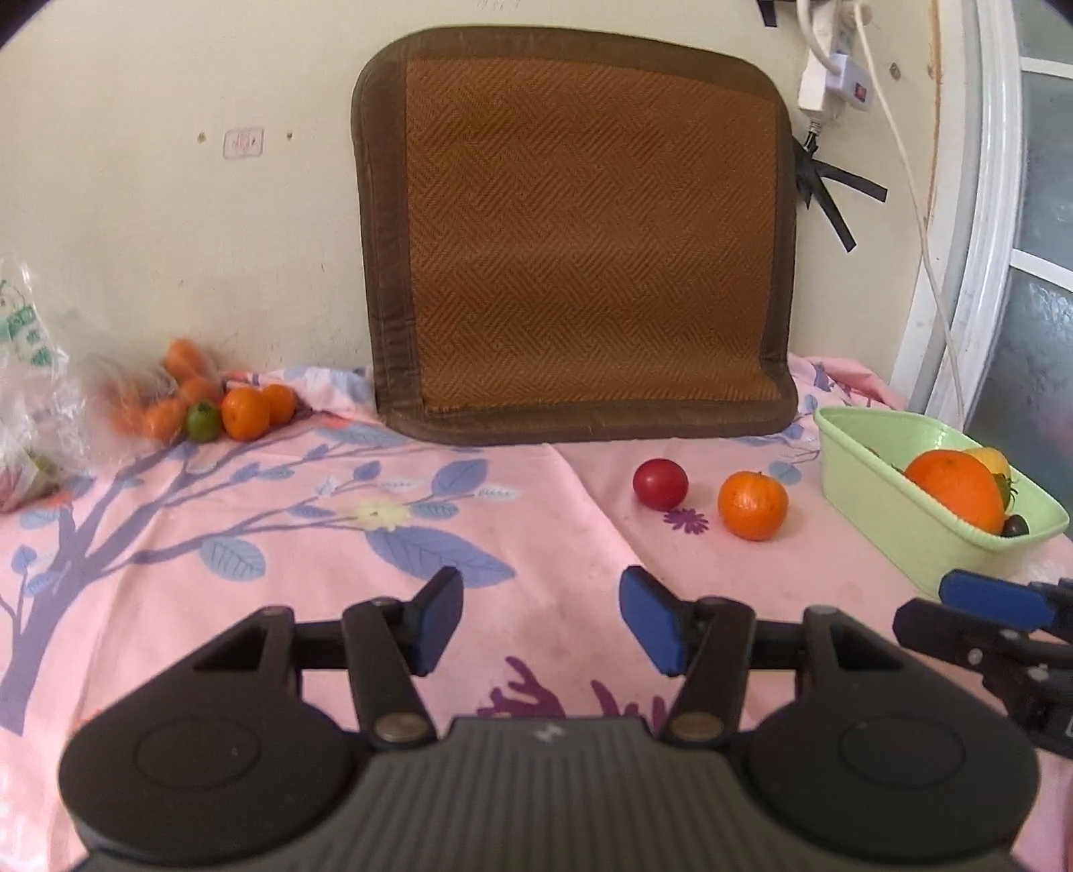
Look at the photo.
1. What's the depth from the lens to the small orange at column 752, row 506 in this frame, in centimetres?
23.7 cm
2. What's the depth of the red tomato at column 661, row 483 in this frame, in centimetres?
25.6 cm
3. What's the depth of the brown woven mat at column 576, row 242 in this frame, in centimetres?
36.0 cm
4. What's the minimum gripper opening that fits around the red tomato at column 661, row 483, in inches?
1.2 in
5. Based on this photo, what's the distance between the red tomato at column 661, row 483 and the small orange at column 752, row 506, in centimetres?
4.9 cm
